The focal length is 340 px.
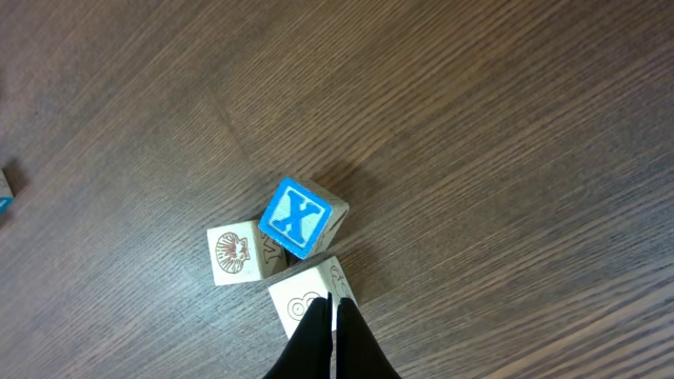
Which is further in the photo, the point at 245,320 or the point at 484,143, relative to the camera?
the point at 245,320

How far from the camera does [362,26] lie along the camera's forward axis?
0.606 feet

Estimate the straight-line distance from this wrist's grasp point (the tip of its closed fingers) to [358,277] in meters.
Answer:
0.090

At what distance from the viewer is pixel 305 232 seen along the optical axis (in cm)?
16.1

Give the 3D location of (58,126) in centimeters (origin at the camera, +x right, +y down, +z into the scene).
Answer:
(-21.0, -4.7, 25.8)

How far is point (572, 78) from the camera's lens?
0.154m

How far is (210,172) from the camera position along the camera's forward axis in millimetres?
214

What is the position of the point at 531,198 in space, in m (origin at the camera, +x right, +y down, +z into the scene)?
(0.092, 0.005, 0.158)

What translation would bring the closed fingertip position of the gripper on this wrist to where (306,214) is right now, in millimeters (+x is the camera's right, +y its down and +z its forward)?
(-12, -23, 66)

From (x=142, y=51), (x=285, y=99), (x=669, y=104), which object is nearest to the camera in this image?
(x=669, y=104)

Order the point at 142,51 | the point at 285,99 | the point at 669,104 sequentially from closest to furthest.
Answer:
the point at 669,104 → the point at 285,99 → the point at 142,51

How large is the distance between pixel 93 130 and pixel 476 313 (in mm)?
278

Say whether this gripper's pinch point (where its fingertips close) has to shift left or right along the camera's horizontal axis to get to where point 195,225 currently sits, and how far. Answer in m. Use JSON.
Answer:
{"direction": "left", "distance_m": 0.088}

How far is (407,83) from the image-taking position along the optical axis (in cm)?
17.7

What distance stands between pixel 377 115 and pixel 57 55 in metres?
0.257

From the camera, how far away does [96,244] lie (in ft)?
0.800

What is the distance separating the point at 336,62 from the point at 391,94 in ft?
0.120

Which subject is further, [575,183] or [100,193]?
[100,193]

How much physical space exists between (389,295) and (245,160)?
11.3 centimetres

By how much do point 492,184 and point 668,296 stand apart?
82 millimetres

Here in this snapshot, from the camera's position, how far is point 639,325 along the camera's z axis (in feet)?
0.475

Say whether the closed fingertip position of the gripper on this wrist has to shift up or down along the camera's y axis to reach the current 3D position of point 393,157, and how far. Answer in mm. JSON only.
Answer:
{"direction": "up", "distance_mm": 51}

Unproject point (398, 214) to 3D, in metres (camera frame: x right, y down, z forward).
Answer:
(0.034, 0.013, 0.177)

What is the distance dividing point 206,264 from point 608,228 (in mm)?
213

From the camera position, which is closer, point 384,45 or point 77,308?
point 384,45

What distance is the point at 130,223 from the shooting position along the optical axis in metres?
0.234

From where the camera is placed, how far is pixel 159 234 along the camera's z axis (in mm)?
226
